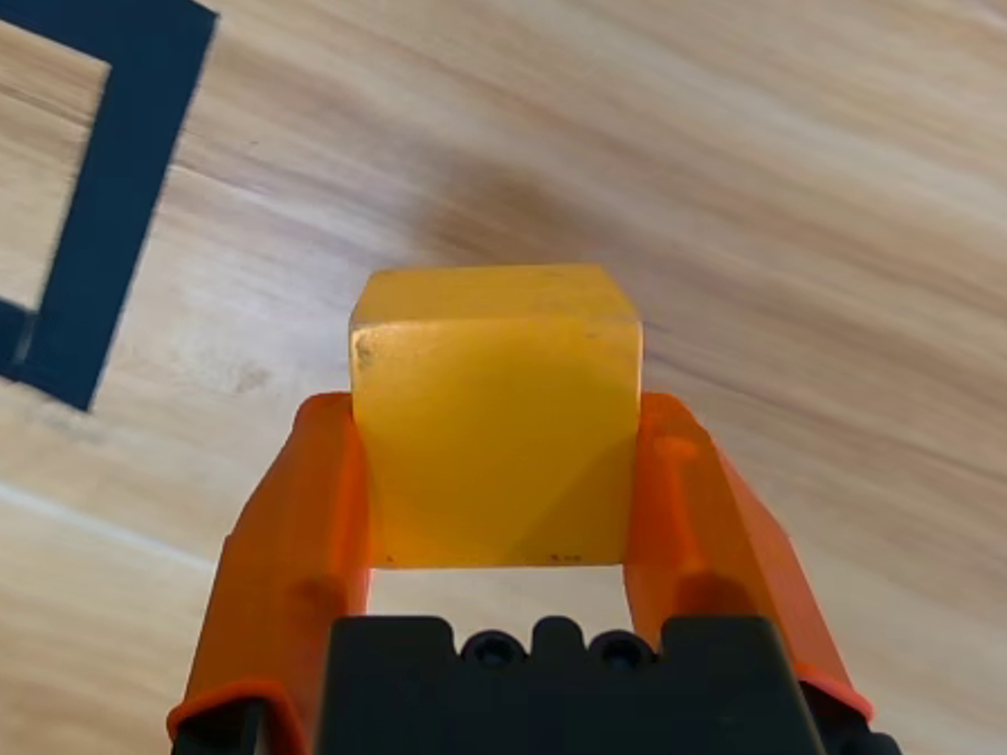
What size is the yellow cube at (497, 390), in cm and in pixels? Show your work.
Physical size ~ 4.8 cm
Endpoints: (495, 269), (500, 565)
Size in pixels = sqrt((500 - 495)**2 + (565 - 269)**2) = 296 px
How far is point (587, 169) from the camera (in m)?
0.203
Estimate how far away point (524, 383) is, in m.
0.127
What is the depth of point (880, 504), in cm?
22.7
